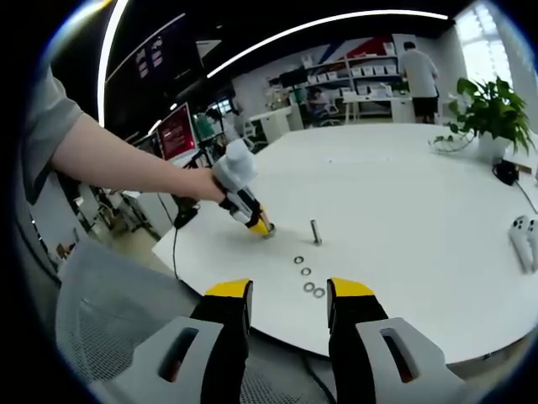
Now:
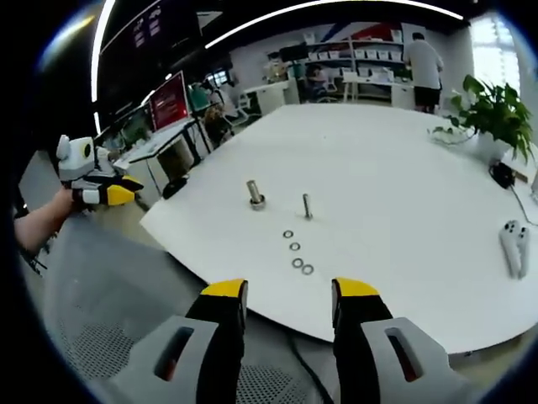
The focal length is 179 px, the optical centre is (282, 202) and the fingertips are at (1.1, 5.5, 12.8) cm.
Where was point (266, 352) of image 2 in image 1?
[279, 371]
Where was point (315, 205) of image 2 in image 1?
[323, 229]
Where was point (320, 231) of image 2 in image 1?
[330, 254]
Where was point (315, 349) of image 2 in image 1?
[329, 368]
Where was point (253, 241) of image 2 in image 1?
[264, 268]
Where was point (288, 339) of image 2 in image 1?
[303, 360]
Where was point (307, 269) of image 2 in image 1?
[319, 292]
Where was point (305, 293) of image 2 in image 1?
[317, 315]
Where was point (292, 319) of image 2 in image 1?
[305, 340]
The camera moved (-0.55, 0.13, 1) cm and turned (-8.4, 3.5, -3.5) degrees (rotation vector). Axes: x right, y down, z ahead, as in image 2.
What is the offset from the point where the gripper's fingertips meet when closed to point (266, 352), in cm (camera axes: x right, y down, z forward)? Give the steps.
Match in image 1: (279, 371)
Lens distortion: too large to triangulate
Depth ~ 17.4 cm
Right of the camera ~ -2.2 cm
Down from the camera ~ 20.0 cm
Offset = (right, down, depth) - fingertips = (-2.2, 20.0, 17.4) - (1.1, 5.5, 12.8) = (-3.3, 14.5, 4.6) cm
Between the fingers? no
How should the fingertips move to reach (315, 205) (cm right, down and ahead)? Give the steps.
Match in image 1: (323, 229)
Lens distortion: small
With the camera's turn undone = (323, 229) rotated by (8.4, -3.5, 3.5) degrees = (310, 204)
Disparity in x = 310 - 315 = -5 px, too small to triangulate
Depth ~ 36.7 cm
Right of the camera ~ 6.9 cm
Down from the camera ~ 0.8 cm
Offset = (right, down, depth) - fingertips = (6.9, 0.8, 36.7) - (1.1, 5.5, 12.8) = (5.8, -4.7, 23.9) cm
Between the fingers? no
